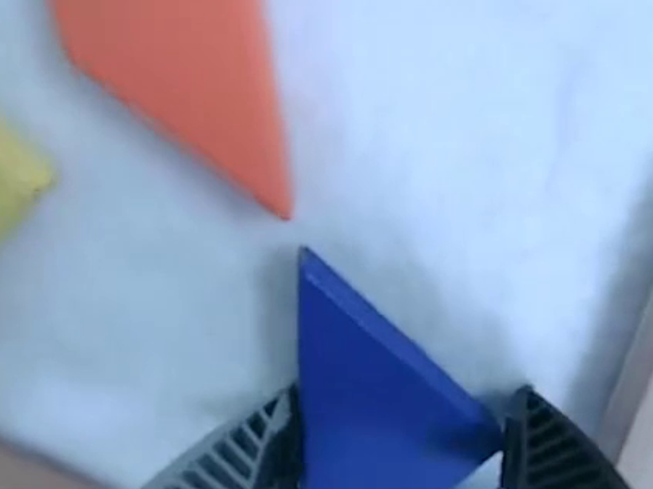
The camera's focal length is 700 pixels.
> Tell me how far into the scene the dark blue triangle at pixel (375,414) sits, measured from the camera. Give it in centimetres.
10.4 centimetres
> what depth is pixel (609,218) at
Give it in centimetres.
10.2 centimetres
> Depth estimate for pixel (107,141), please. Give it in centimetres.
10.0 centimetres
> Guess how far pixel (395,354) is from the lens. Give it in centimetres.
10.0 centimetres
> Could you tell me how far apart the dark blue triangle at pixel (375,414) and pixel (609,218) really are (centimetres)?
4.5 centimetres
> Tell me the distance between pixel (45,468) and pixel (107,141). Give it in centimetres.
5.6 centimetres
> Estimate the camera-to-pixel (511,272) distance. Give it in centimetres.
10.6 centimetres
